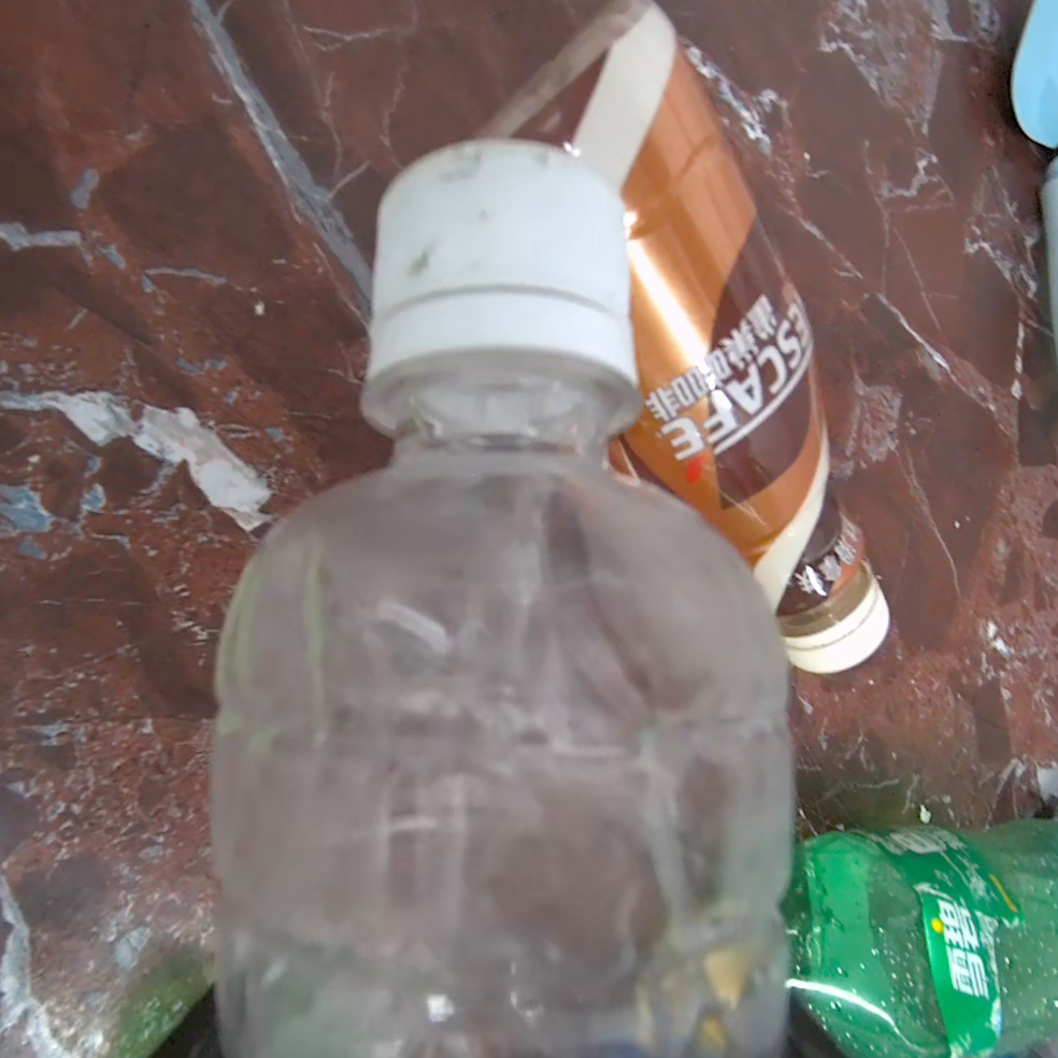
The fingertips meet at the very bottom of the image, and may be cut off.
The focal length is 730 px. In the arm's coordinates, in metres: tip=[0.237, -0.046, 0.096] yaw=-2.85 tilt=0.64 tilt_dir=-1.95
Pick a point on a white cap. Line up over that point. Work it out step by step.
White cap: pixel (501, 225)
Going straight down, the gripper lands at: (329, 837)
Offset right in the picture ≈ -0.009 m (as if seen from straight overhead; perspective puts the point's pixel right of the landing spot)
Offset up in the picture ≈ 0.086 m
Picture right, in the arm's axes = (cos(yaw), sin(yaw)) = (cos(-2.85), sin(-2.85)) = (-0.958, -0.287)
Picture up, in the arm's axes = (-sin(yaw), cos(yaw)) = (0.287, -0.958)
Move = offset right · picture right + offset up · picture up = -0.009 · (-0.958, -0.287) + 0.086 · (0.287, -0.958) = (0.033, -0.080) m
Target = tip + move = (0.237, -0.046) + (0.033, -0.080) = (0.270, -0.126) m
Distance to move = √(0.033² + (-0.080)²) = 0.087 m
Already lined up (within 0.02 m)? 0.087 ≥ 0.02, so no
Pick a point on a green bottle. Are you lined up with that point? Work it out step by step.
Green bottle: pixel (974, 946)
Going straight down, the gripper lands at: (329, 837)
Offset right in the picture ≈ 0.157 m
Offset up in the picture ≈ -0.033 m
Picture right, in the arm's axes = (cos(yaw), sin(yaw)) = (cos(-2.85), sin(-2.85)) = (-0.958, -0.287)
Picture up, in the arm's axes = (-sin(yaw), cos(yaw)) = (0.287, -0.958)
Move = offset right · picture right + offset up · picture up = 0.157 · (-0.958, -0.287) + (-0.033) · (0.287, -0.958) = (-0.160, -0.013) m
Target = tip + move = (0.237, -0.046) + (-0.160, -0.013) = (0.077, -0.059) m
Distance to move = √((-0.160)² + (-0.013)²) = 0.161 m
Lined up (within 0.02 m)? 0.161 ≥ 0.02, so no
